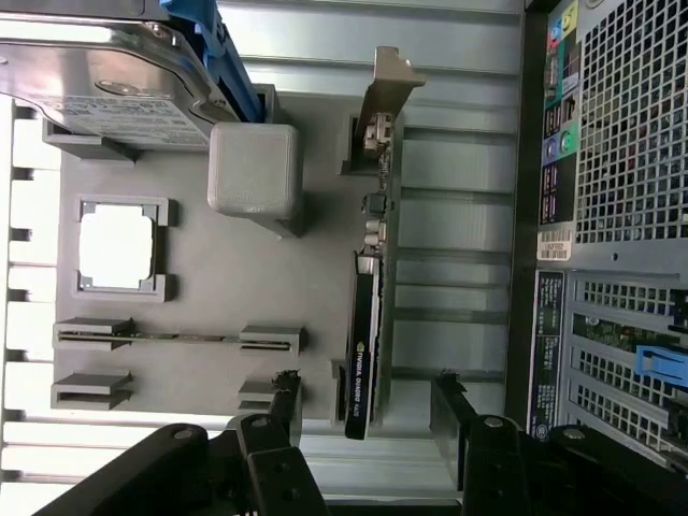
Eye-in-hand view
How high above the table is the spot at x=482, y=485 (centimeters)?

It's 20 centimeters up.

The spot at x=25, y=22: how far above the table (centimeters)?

It's 15 centimeters up.

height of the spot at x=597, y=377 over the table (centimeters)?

Its height is 5 centimeters.

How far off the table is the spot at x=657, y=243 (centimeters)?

It's 11 centimeters up.

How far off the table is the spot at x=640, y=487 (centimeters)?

It's 20 centimeters up.

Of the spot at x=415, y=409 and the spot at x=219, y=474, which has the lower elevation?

It's the spot at x=415, y=409.

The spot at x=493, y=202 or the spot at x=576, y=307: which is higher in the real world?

It's the spot at x=576, y=307.

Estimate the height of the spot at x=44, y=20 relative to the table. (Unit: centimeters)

Its height is 15 centimeters.

